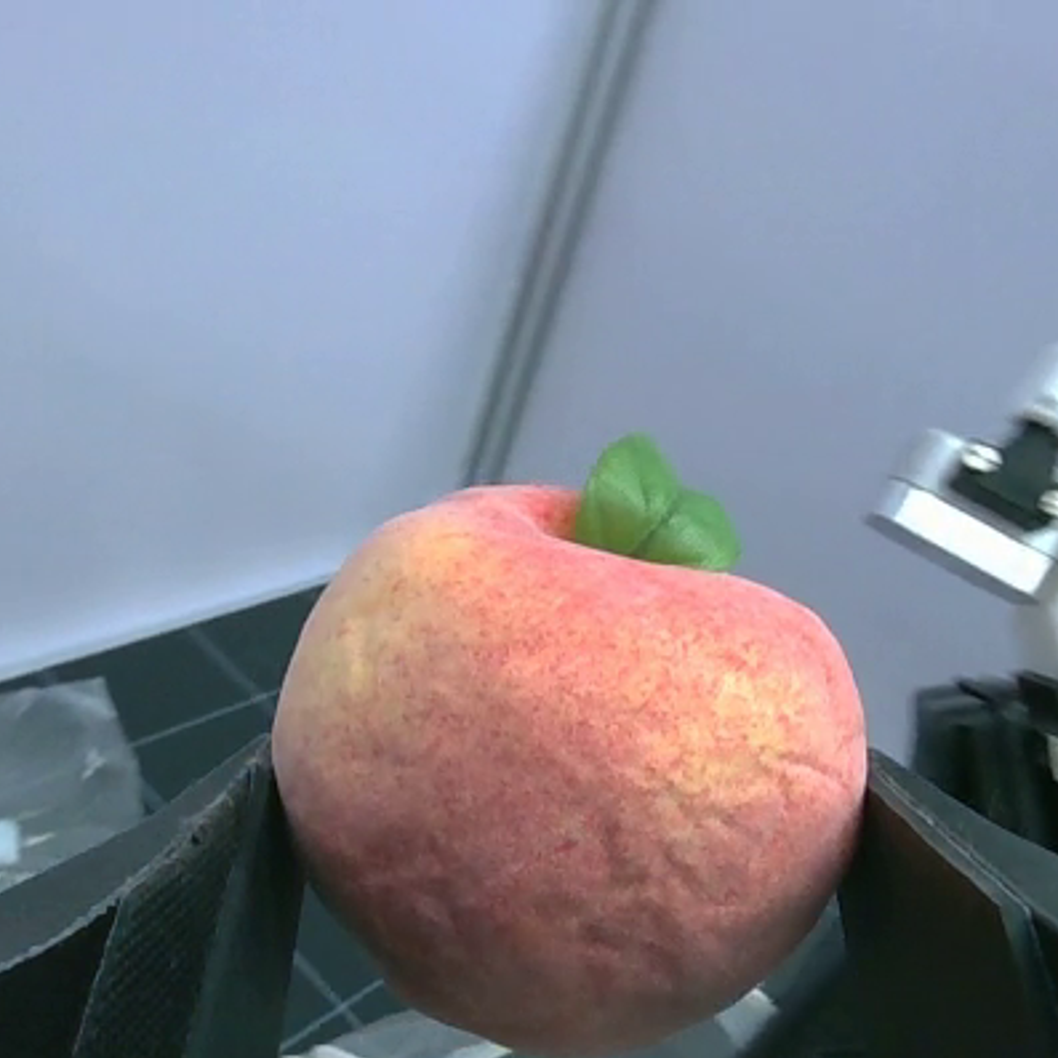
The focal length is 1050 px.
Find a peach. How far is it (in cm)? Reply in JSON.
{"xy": [571, 766], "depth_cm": 10.5}
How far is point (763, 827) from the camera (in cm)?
10.9
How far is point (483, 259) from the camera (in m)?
0.776
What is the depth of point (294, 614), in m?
0.776
